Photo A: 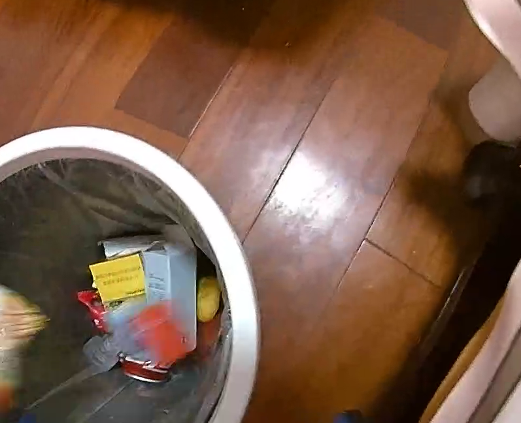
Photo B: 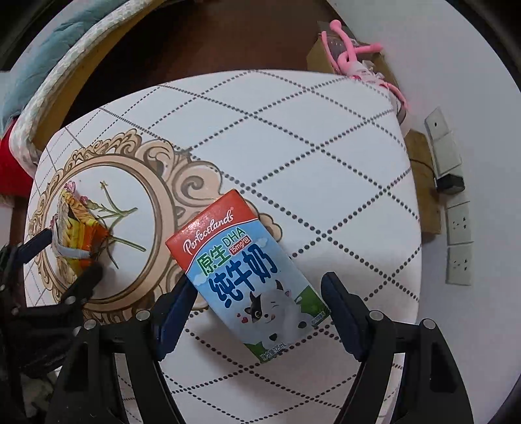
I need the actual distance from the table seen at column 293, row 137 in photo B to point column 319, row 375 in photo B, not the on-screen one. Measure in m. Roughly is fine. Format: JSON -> {"answer_m": 0.18}
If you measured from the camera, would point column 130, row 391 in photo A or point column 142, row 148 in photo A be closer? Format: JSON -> {"answer": "point column 142, row 148 in photo A"}
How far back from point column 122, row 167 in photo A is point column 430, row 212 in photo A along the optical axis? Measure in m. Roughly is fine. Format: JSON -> {"answer_m": 0.23}
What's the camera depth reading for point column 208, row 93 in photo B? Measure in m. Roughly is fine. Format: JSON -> {"answer_m": 0.16}
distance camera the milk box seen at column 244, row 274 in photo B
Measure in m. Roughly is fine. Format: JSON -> {"answer_m": 0.10}
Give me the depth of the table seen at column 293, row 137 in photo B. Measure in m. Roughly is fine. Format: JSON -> {"answer_m": 0.14}
